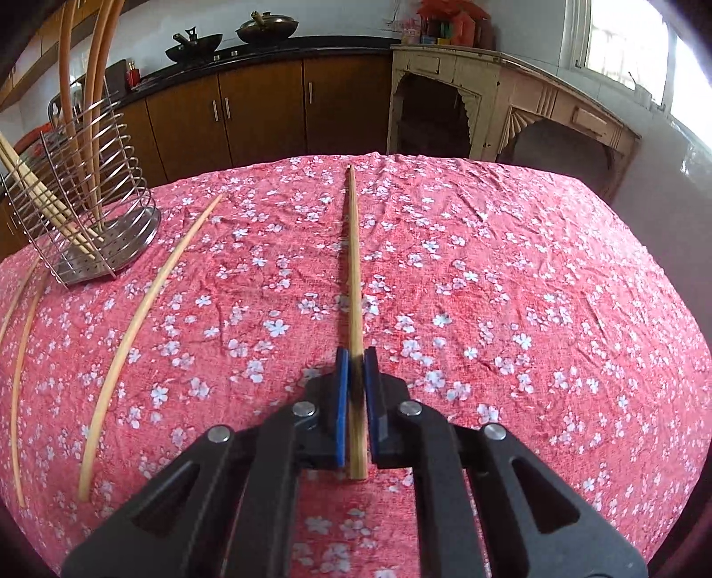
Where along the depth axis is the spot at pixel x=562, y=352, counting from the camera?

It's 13.2 centimetres away.

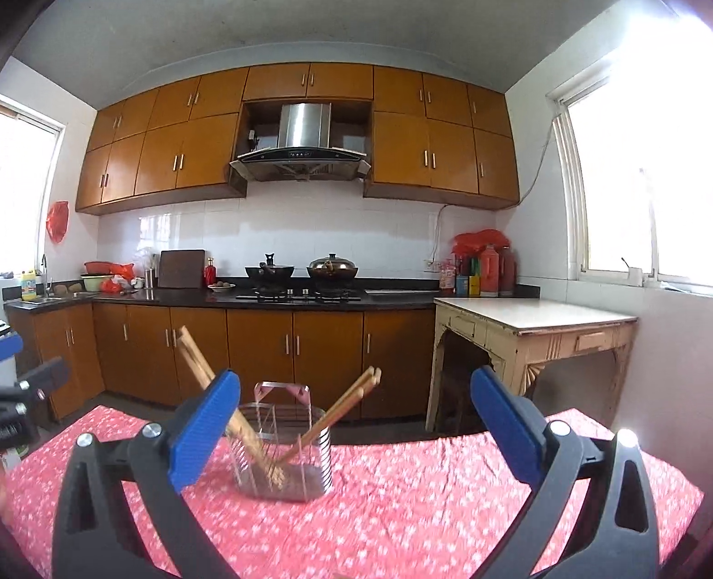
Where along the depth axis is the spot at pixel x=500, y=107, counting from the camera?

It's 165.5 centimetres away.

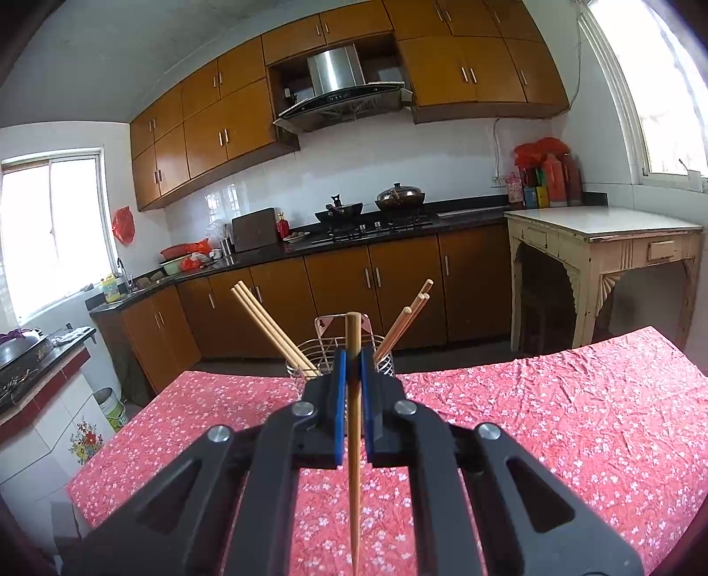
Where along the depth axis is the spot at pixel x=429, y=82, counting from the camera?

It's 121.8 centimetres away.

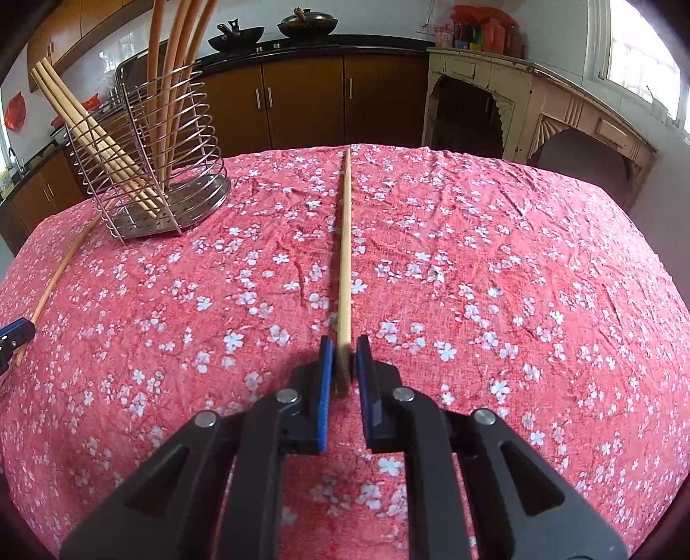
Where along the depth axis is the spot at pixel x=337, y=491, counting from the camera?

It's 8.5 centimetres away.

